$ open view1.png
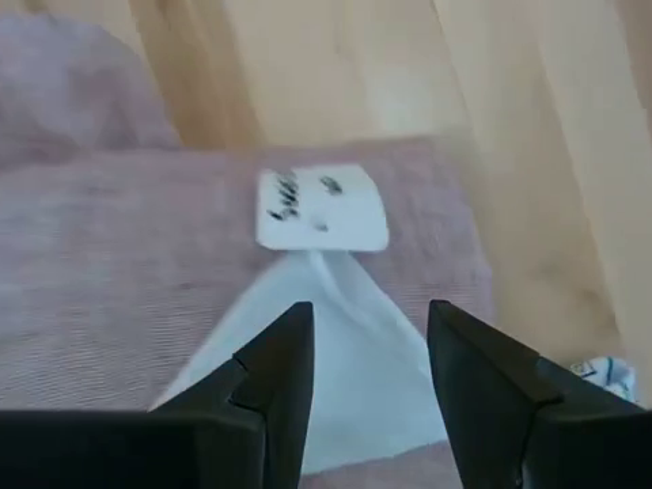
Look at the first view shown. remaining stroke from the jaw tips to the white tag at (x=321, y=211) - 28 millimeters
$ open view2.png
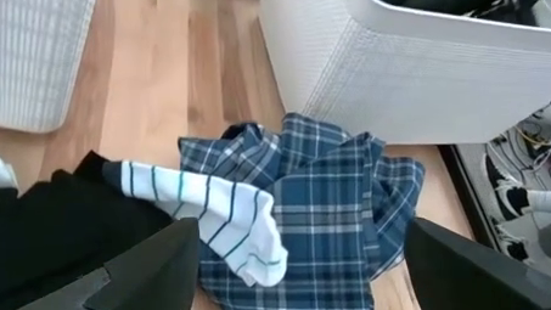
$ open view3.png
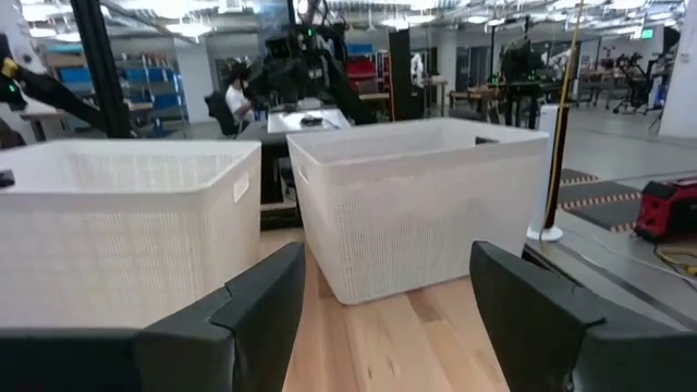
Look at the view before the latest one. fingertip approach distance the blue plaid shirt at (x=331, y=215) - 195 millimeters
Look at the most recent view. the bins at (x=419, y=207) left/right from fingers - 81 millimeters to the right
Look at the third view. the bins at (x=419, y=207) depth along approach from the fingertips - 352 millimeters
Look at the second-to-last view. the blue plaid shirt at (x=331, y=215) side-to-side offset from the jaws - 47 millimeters to the right
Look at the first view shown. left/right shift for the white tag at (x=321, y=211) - 12 millimeters to the left
